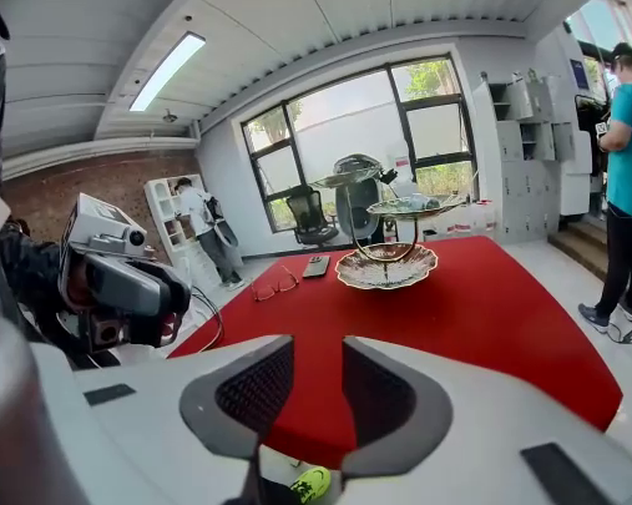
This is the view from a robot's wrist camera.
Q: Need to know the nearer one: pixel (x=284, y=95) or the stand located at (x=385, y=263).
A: The closer one is the stand located at (x=385, y=263).
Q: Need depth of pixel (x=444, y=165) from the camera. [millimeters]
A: Depth: 2254 mm.
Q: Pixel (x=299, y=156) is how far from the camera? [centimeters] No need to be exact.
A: Pixel (x=299, y=156) sits about 293 cm away.
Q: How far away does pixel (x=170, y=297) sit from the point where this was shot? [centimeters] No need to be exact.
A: Somewhere near 11 cm.
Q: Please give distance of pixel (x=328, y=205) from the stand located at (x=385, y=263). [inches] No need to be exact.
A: roughly 107 in
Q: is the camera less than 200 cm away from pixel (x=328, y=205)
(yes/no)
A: No
